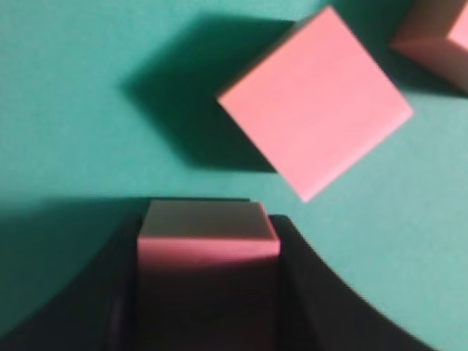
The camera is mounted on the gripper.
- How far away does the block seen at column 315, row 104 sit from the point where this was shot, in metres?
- Estimated at 0.096 m.
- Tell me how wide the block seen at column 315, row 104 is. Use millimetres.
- It's about 30 mm across.
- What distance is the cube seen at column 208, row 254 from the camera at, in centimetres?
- Close to 9.6 cm.
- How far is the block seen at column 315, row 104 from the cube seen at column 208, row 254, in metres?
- approx 0.039 m
